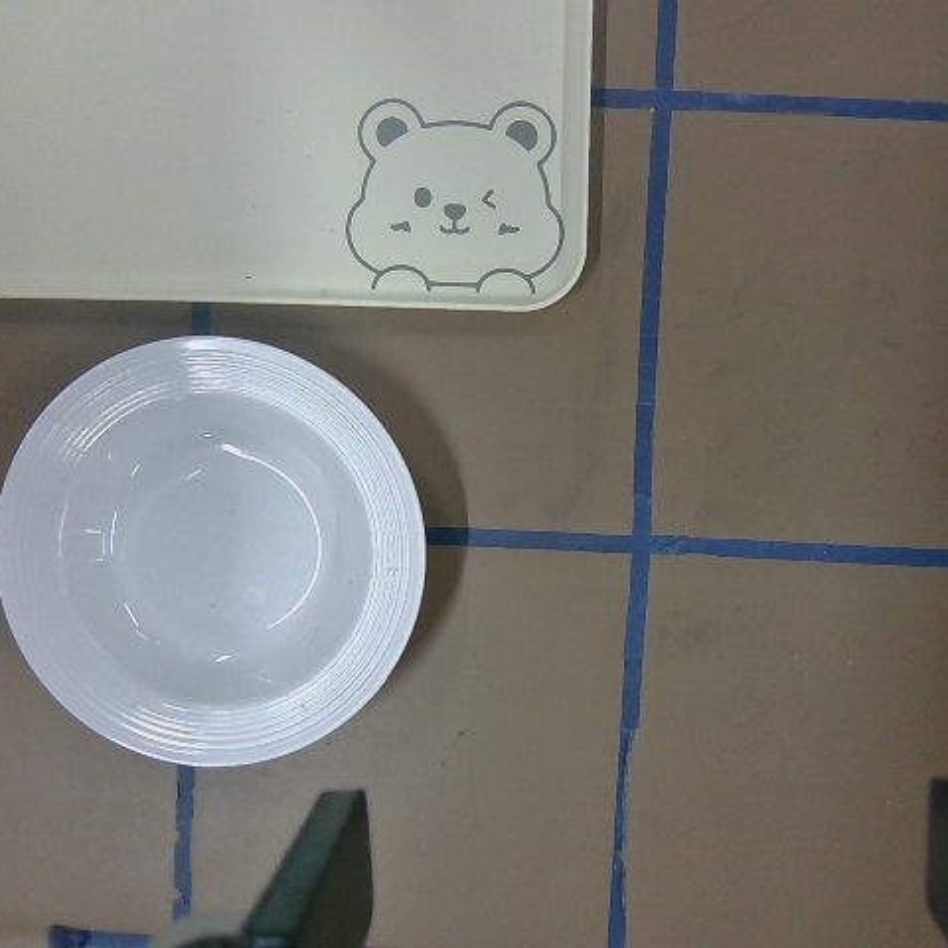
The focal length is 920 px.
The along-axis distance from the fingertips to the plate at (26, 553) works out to 31.5 cm.
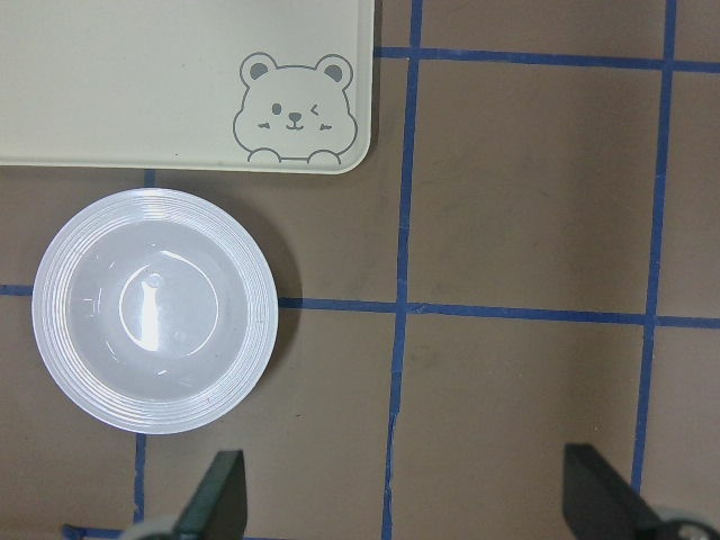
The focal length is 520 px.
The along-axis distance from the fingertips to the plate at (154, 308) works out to 33.7 cm.
